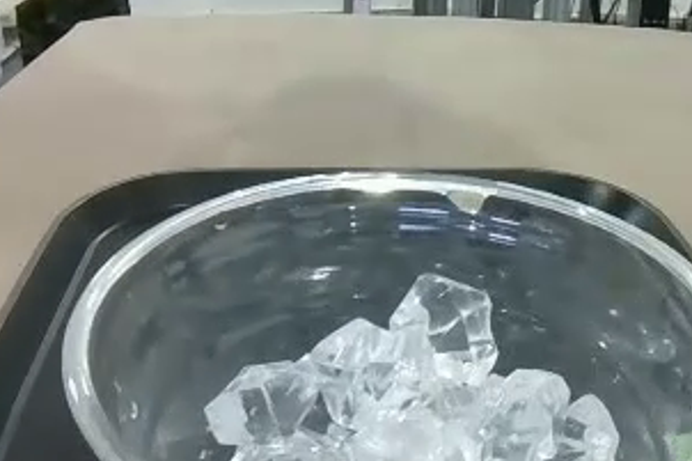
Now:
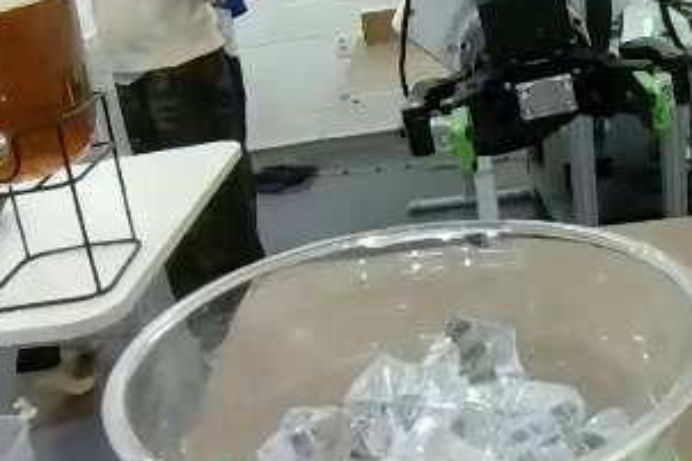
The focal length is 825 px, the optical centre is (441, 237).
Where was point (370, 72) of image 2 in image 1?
out of view
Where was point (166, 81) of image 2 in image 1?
out of view
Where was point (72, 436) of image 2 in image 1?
out of view
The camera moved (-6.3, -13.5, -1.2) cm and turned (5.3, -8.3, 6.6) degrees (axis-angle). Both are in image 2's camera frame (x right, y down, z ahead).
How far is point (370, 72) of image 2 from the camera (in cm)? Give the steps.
In image 1: out of view, so can't triangulate
Depth: about 237.3 cm
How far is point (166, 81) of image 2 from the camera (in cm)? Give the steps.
In image 1: out of view, so can't triangulate
Depth: about 199.9 cm
